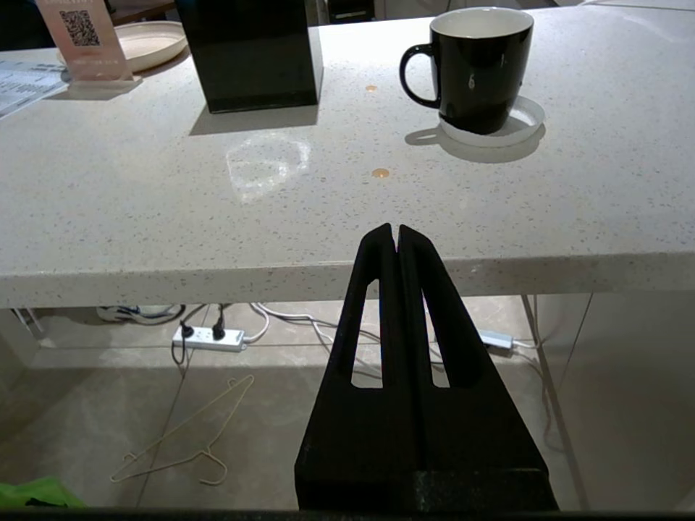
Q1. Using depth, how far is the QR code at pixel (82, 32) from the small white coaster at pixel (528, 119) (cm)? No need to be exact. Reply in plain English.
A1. 54cm or so.

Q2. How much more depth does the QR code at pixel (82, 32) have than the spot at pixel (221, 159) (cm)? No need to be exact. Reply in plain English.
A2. It's 12cm deeper.

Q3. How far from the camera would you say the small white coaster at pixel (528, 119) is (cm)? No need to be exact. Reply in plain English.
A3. 47cm.

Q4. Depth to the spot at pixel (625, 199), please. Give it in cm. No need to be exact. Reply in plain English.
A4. Close to 36cm.

